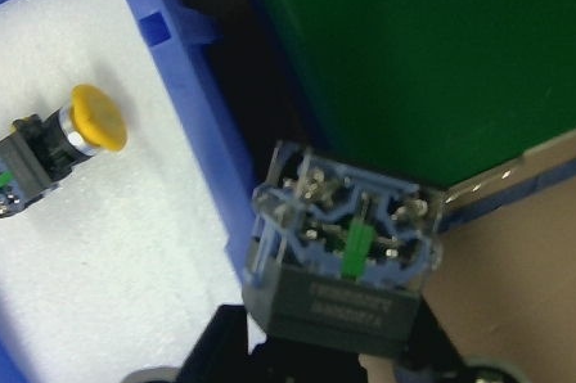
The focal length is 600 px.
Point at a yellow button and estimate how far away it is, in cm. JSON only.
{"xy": [98, 120], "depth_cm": 29.7}
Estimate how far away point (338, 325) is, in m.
0.133
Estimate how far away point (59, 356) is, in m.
0.337
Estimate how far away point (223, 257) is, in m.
0.330
